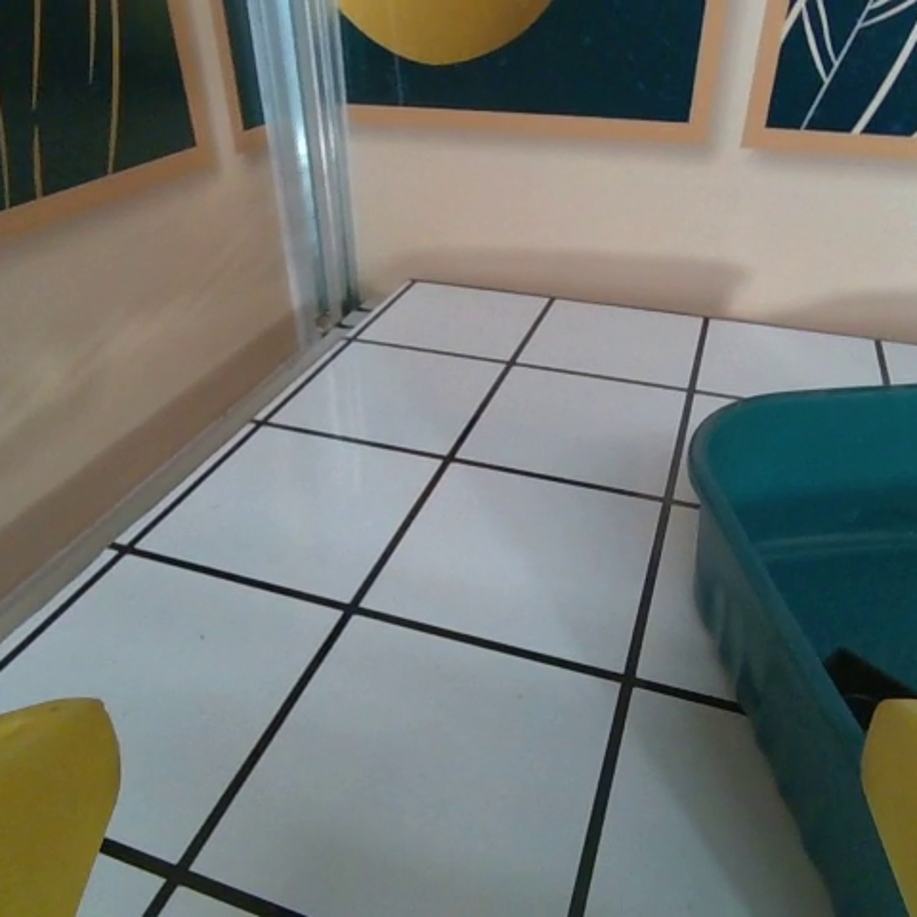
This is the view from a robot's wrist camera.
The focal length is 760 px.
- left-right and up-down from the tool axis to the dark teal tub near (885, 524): 0.155 metres to the right / 0.077 metres down
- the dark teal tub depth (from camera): 0.288 metres
